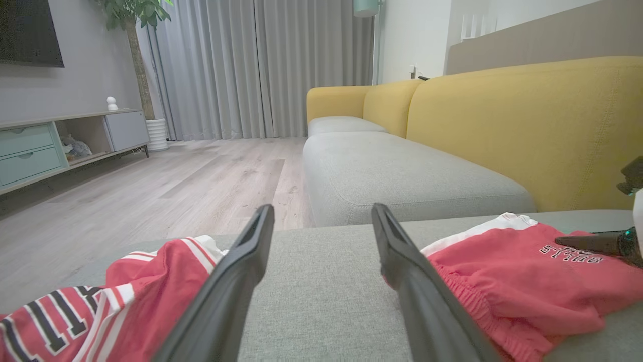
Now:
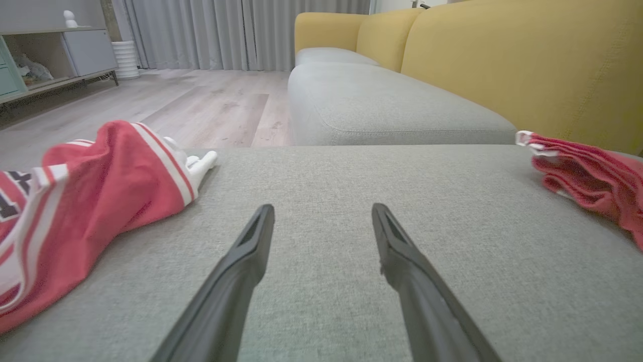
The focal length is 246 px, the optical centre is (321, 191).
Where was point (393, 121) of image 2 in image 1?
[405, 193]
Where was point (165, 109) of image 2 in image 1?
[190, 178]
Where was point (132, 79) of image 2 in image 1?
[161, 151]
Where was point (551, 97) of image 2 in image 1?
[555, 159]
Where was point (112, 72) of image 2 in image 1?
[144, 146]
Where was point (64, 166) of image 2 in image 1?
[130, 287]
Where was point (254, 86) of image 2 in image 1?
[271, 152]
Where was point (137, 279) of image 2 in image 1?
out of view
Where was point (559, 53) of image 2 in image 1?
[556, 120]
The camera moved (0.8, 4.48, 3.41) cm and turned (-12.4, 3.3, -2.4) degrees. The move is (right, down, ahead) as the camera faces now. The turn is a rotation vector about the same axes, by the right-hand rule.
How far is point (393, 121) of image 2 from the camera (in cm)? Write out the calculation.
In image 1: (405, 193)
Lens distortion: small
With the camera's turn undone = (405, 193) rotated by (12.4, -3.3, 2.4) degrees = (392, 143)
Parallax in y = 143 − 121 = 22 px
Pixels from centre = 143 − 191 = -48 px
Depth = (focal length × move down − pixels from centre × move ahead) ÷ parallax = (246 × 4.48 − (-48) × 3.41) ÷ 22 = (1102.08 − (-163.68)) ÷ 22 = 1265.76 ÷ 22 = 57.5 cm
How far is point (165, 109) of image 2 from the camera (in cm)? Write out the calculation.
In image 1: (190, 178)
Lens distortion: small
With the camera's turn undone = (190, 178) rotated by (12.4, -3.3, 2.4) degrees = (167, 115)
Parallax in y = 115 − 109 = 6 px, too small to triangulate
Depth ≈ 172.1 cm
